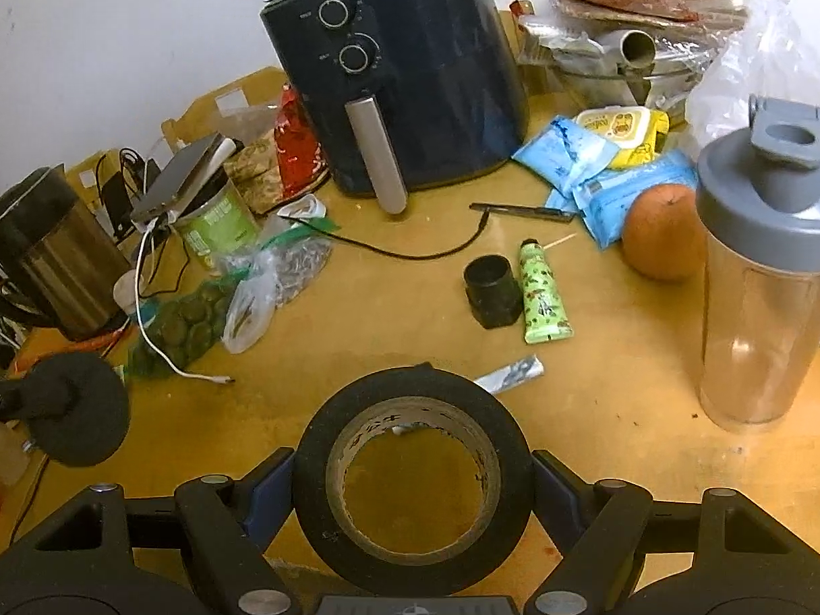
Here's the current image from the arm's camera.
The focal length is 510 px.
If objects were handed over in order from the top of the image to the bottom, which of the silver sachet near x=511, y=375 or the black tape roll would be handed over first? Format: JSON -> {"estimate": "the silver sachet"}
Does the orange near x=663, y=232 come before or after the image centre in a left-to-right scan? Format: JSON -> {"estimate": "after"}
If the shaker bottle near x=777, y=266 slides right in the image, does the sideways gap between it and the silver sachet near x=511, y=375 get smaller? Format: JSON -> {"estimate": "no"}
Which vertical edge of the frame is not the closest one to the green tube, right or left? Format: JSON -> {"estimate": "left"}
In the camera's view, which way would the dark air fryer need to slide to line up with the orange near x=663, y=232: right or left? Format: JSON -> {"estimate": "right"}
Sweeping a vertical line from the image's left edge toward its right, would it reach the green tube before the dark air fryer? Format: JSON -> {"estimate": "no"}
